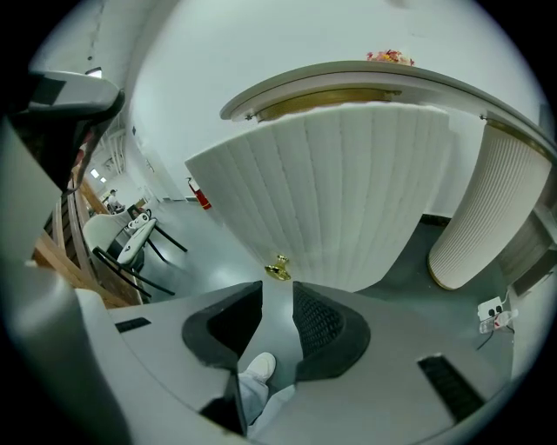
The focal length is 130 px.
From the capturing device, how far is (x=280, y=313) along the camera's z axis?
589 mm

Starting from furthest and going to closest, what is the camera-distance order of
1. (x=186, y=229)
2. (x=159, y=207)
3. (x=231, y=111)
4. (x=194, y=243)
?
(x=159, y=207)
(x=186, y=229)
(x=194, y=243)
(x=231, y=111)

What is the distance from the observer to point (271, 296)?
66.0 centimetres

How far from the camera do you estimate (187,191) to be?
6.488ft

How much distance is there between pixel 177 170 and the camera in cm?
165.6

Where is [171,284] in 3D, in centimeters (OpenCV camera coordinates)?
(-93.0, 56.7, 89.0)

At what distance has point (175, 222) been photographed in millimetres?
1728

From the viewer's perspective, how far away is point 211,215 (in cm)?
149.0

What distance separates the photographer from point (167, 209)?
241.8 centimetres

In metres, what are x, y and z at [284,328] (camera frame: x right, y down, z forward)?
(0.027, 0.524, 0.522)

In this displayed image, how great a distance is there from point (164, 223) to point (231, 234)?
5.652 feet

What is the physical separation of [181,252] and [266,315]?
3.672 ft

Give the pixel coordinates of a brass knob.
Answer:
(279,269)

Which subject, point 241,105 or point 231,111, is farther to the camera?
point 231,111

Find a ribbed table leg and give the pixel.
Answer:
(475,226)

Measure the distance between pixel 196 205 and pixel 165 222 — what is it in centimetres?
73.4

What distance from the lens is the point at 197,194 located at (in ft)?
4.98

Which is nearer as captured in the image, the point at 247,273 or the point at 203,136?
the point at 247,273

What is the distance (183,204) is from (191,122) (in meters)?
1.73
